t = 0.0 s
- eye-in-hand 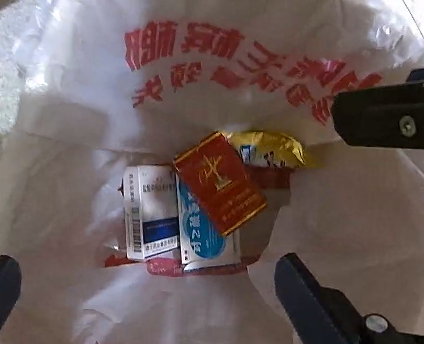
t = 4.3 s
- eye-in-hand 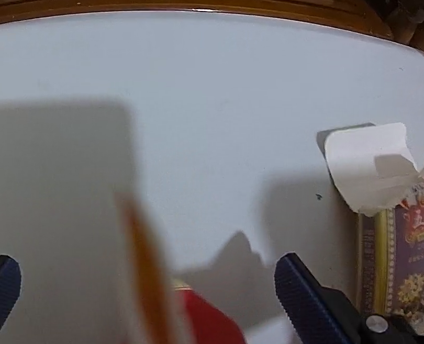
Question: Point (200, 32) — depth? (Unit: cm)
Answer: 19.2 cm

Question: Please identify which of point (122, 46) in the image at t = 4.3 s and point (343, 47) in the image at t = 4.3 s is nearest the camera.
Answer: point (122, 46) in the image at t = 4.3 s

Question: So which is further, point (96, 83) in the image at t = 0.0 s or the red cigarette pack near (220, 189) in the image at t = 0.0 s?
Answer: the red cigarette pack near (220, 189) in the image at t = 0.0 s

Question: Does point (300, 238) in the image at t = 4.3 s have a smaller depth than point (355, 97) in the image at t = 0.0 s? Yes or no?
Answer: no

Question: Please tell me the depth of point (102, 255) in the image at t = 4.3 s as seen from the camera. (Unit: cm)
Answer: 12.7 cm

